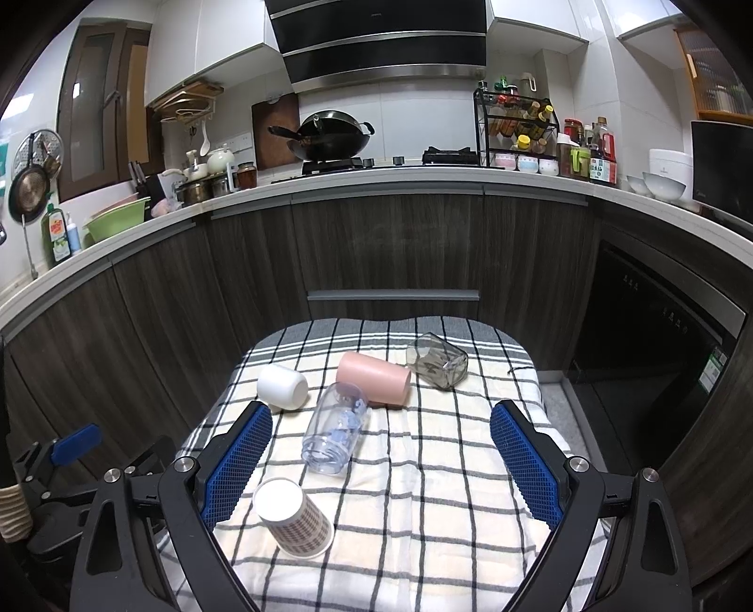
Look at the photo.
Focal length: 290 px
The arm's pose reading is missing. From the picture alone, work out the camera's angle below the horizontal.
26 deg
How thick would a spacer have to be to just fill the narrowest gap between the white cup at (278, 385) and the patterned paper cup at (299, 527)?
18.3cm
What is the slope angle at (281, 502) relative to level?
5 deg
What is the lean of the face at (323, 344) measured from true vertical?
90 deg
